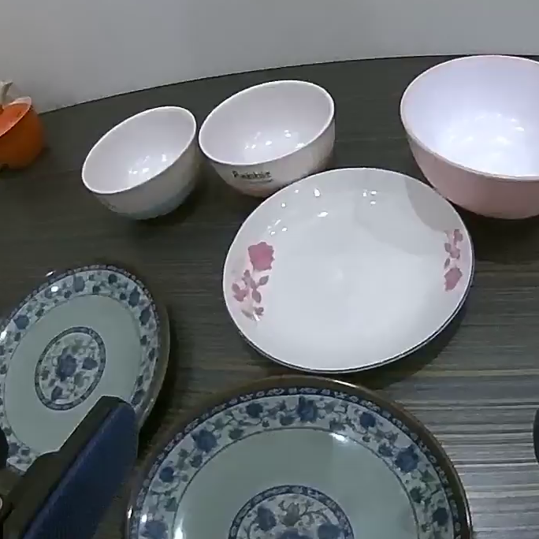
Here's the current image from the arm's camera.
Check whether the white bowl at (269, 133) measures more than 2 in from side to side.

Yes.

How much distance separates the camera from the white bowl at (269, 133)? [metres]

~0.438 m.

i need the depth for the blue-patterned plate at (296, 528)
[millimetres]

~251 mm.

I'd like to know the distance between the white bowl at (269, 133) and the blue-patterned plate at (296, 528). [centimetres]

~33.3 cm.

